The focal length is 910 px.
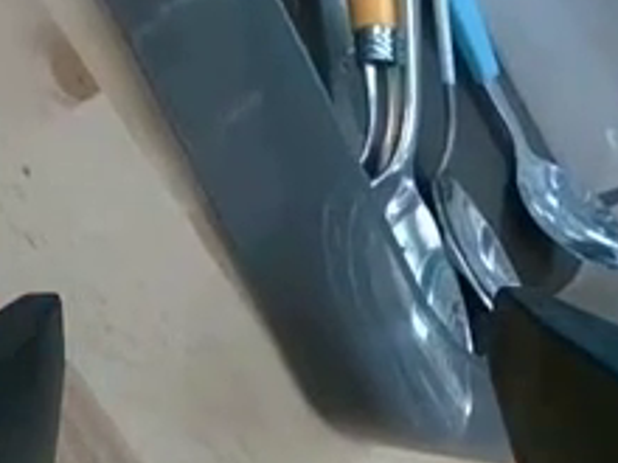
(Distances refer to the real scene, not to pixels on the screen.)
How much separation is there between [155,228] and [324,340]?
47mm

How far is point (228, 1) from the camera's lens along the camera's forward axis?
18.3cm

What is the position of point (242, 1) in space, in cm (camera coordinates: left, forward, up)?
(1.3, 18.0, 4.6)

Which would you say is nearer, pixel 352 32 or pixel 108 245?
pixel 108 245

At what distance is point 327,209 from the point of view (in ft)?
0.629

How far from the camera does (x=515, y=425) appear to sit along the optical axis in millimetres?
104

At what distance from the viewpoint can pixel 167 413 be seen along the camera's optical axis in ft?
0.673

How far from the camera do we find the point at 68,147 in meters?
0.206

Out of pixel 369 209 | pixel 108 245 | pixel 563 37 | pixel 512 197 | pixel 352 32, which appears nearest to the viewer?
pixel 369 209

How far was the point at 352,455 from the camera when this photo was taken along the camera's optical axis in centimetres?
23.1

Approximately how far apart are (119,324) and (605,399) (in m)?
0.136

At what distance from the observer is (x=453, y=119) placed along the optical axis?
26.0cm

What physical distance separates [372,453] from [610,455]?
0.153m

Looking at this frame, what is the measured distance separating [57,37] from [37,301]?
0.127 m

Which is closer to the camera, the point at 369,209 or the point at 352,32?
the point at 369,209

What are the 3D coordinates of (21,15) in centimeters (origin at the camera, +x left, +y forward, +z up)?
(6.7, 20.7, 5.1)

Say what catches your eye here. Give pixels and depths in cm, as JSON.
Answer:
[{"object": "dark utensil bin", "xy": [273, 220], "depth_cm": 20.4}]

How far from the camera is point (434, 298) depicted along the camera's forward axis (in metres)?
0.214
